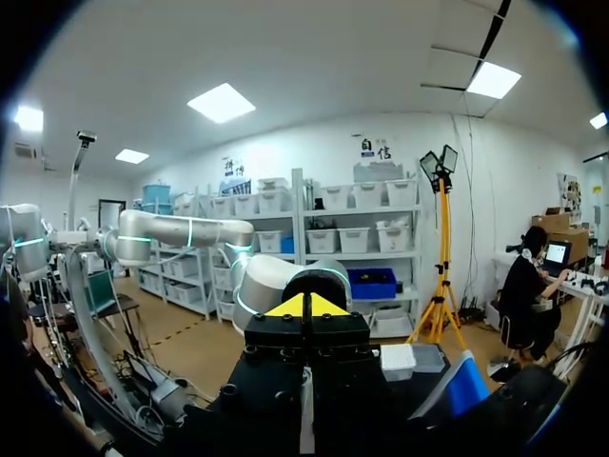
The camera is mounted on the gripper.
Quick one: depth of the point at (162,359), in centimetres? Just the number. 120.8
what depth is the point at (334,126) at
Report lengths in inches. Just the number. 93.3
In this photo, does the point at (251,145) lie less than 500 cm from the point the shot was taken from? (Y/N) Y
